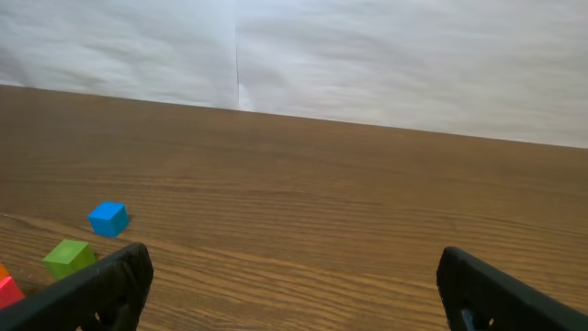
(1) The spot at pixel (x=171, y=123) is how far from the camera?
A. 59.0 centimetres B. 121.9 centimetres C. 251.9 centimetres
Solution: A. 59.0 centimetres
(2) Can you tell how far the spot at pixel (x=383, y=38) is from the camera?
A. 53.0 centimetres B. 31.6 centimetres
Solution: A. 53.0 centimetres
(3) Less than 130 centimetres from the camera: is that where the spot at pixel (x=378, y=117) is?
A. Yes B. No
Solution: A. Yes
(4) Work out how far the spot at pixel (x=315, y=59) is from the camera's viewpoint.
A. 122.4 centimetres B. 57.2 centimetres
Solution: B. 57.2 centimetres
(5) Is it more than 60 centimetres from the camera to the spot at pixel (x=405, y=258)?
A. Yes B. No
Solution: B. No
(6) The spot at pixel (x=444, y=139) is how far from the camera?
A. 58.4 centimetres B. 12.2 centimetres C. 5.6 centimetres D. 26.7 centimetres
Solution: A. 58.4 centimetres
